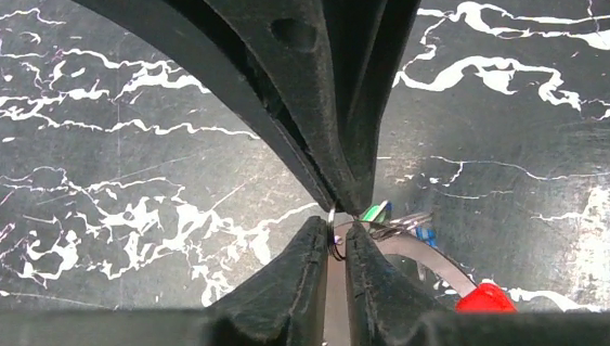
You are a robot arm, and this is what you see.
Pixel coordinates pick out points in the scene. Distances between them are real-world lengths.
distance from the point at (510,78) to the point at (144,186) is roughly 229 millimetres
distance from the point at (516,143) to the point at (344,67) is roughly 159 millimetres
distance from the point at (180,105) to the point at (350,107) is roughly 221 millimetres
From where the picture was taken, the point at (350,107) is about 121 millimetres away.
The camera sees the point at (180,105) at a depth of 318 millimetres.
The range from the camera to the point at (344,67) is 117 millimetres.
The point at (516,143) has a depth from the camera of 238 millimetres.
